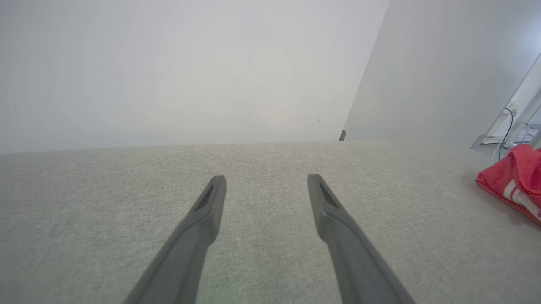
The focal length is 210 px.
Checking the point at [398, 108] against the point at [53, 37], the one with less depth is the point at [53, 37].
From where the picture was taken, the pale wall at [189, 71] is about 447 mm away.
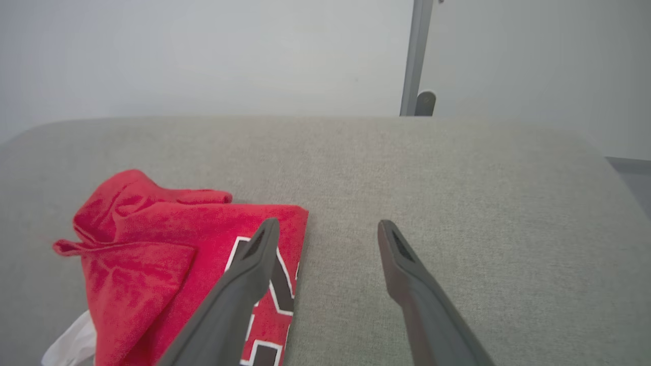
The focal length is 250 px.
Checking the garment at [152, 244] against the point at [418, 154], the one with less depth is the garment at [152, 244].
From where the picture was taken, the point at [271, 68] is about 564 mm away.
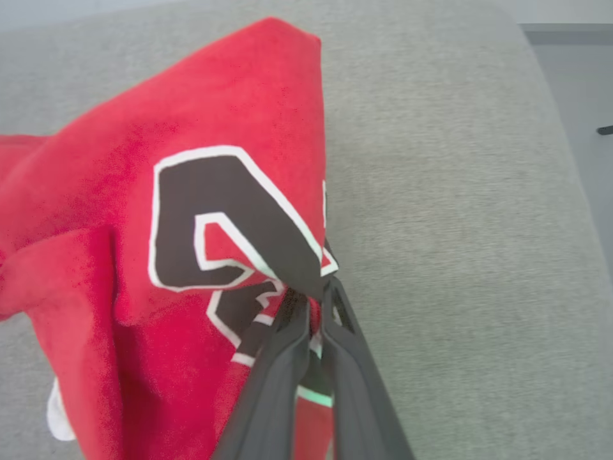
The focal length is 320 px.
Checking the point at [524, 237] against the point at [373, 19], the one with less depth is the point at [524, 237].
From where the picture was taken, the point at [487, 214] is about 201 mm away.
